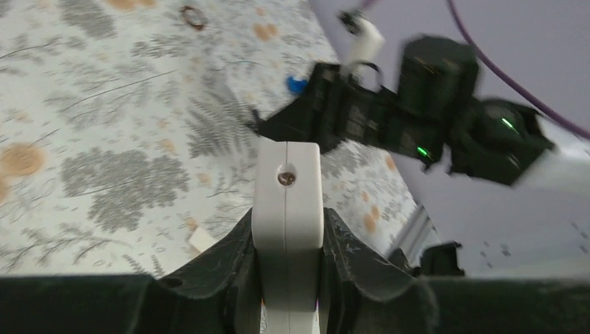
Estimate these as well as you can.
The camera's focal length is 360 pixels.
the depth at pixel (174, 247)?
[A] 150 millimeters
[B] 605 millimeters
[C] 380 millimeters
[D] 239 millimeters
[C]
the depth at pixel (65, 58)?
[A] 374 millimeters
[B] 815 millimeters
[A]
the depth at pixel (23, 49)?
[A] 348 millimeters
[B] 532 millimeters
[A]
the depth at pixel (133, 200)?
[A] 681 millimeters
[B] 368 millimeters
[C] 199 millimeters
[B]
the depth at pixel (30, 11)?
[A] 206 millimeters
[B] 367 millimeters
[B]
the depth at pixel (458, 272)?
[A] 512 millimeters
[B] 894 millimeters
[A]
